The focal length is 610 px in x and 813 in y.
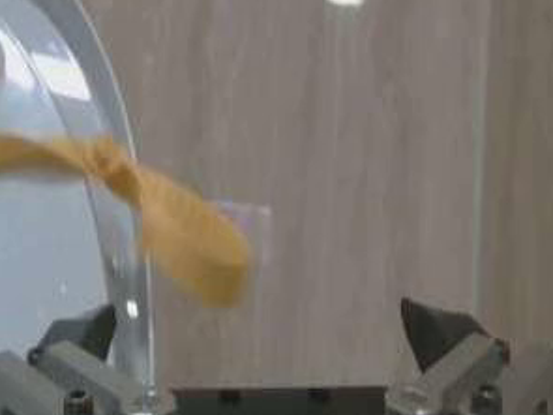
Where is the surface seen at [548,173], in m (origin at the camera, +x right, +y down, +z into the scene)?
(0.240, -0.024, 0.551)

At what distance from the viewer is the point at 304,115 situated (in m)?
0.585

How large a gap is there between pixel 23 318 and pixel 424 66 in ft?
1.448

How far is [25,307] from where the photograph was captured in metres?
0.270

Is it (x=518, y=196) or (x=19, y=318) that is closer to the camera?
(x=19, y=318)

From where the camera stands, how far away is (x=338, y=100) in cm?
58.9

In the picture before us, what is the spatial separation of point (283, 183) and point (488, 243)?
195 millimetres

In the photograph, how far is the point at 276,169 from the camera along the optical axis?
1.891 feet

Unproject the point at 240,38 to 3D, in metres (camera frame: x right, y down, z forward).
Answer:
(-0.035, -0.126, 0.591)

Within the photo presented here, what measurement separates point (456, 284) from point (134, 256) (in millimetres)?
359

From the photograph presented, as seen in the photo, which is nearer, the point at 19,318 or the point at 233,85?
the point at 19,318

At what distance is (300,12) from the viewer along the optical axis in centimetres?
59.9

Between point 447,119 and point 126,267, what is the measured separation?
0.386 m

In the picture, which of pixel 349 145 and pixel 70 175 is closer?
pixel 70 175

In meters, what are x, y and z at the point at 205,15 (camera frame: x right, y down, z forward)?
(-0.071, -0.144, 0.592)

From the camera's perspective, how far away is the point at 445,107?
592mm

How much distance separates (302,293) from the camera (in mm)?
565

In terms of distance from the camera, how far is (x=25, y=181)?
287 mm

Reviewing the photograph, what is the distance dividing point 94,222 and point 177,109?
0.304m

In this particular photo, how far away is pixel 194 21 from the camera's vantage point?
0.591 metres

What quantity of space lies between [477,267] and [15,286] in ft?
1.412
